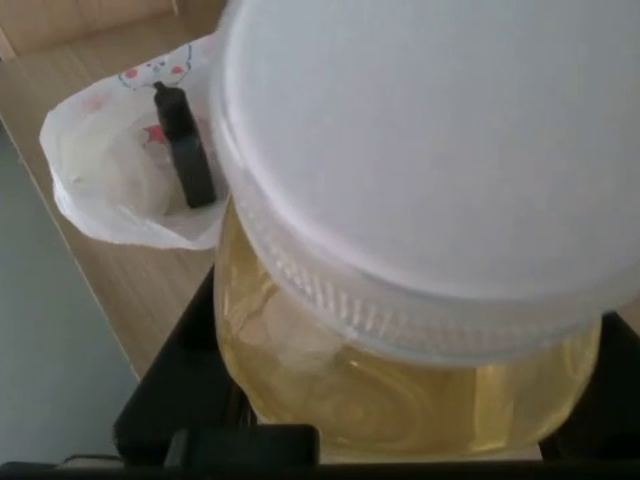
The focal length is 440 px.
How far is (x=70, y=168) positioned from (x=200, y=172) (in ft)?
0.396

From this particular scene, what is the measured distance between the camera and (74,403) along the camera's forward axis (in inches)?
41.05

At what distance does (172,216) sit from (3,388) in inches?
34.76

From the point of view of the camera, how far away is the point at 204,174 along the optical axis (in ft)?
1.573

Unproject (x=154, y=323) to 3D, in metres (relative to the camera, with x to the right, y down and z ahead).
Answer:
(-0.157, 0.079, 0.423)

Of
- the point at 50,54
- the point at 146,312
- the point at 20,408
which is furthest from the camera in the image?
the point at 20,408

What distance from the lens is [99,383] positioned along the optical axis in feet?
3.516

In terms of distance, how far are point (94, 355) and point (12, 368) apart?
18.2cm

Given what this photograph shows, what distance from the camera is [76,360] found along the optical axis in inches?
43.51

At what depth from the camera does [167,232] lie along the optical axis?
0.415m

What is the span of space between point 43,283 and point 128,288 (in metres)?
0.960

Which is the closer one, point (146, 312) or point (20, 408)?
point (146, 312)

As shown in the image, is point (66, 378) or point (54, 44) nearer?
point (54, 44)

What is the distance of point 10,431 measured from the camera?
1.001 meters

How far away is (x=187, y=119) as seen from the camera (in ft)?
1.451

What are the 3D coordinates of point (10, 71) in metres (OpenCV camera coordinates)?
(-0.474, -0.259, 0.688)

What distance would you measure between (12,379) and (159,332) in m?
0.909

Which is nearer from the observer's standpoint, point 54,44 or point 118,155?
point 118,155

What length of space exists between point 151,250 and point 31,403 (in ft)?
2.722

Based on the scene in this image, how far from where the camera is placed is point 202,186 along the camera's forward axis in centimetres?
49.0

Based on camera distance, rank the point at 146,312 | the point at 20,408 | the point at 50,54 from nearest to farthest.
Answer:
the point at 146,312 → the point at 50,54 → the point at 20,408

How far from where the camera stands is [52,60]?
2.342 feet

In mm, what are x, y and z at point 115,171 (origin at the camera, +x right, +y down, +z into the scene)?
(-220, -74, 480)
